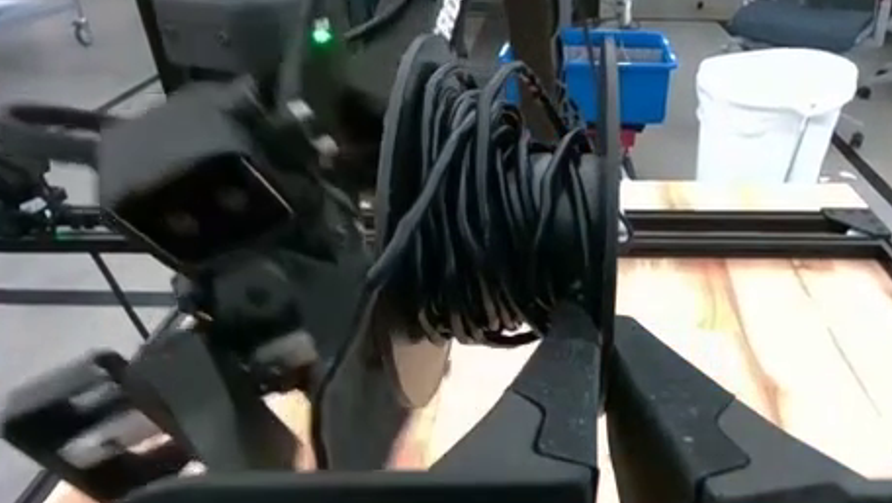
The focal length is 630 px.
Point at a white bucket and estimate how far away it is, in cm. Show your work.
Pixel: (775, 91)
Edge pixels: (699, 116), (838, 116)
Span in pixels = 838 - 699 = 139 px
True span: about 38.8 cm
Depth = focal length * true span / span in pixels = 630 * 38.8 / 139 = 175.9 cm
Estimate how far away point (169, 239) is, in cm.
19.9
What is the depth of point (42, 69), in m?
3.427
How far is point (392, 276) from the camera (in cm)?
12.5
